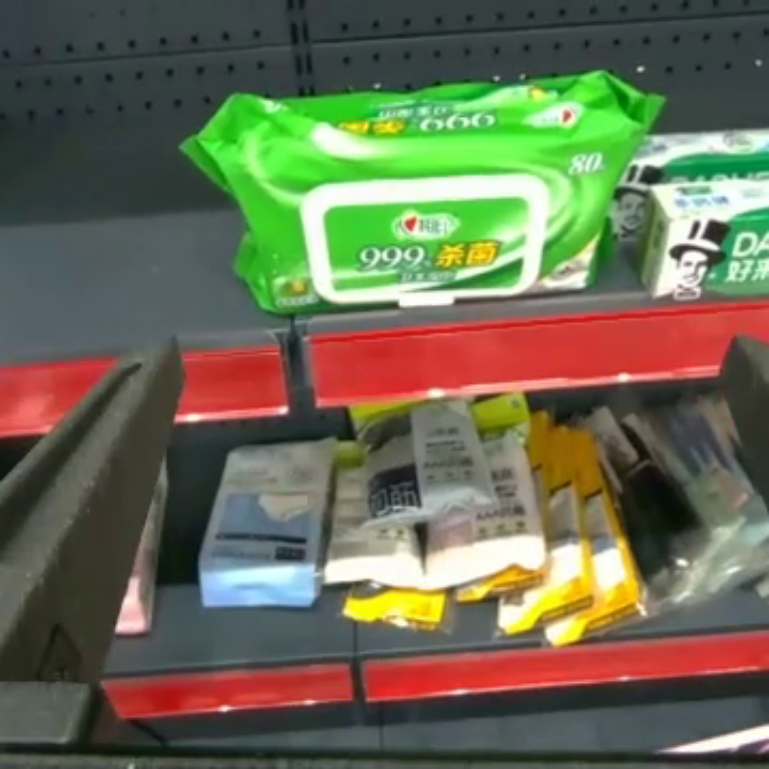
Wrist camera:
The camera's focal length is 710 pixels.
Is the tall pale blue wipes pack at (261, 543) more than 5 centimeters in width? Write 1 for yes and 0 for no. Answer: 1
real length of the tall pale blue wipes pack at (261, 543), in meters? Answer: 0.174
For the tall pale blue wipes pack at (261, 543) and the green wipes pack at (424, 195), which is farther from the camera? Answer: tall pale blue wipes pack
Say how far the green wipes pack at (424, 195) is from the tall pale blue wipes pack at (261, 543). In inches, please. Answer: 19.3
